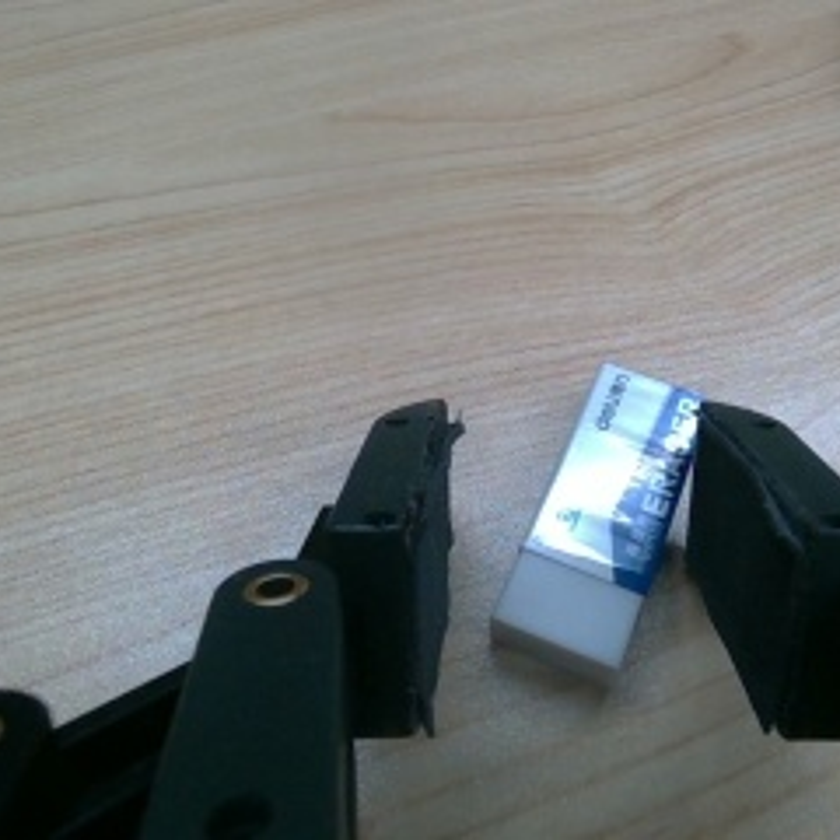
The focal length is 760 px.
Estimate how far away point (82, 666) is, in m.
0.099
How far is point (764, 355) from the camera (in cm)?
12.9
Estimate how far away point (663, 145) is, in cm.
15.8
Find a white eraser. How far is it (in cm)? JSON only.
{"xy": [593, 554], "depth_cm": 9.7}
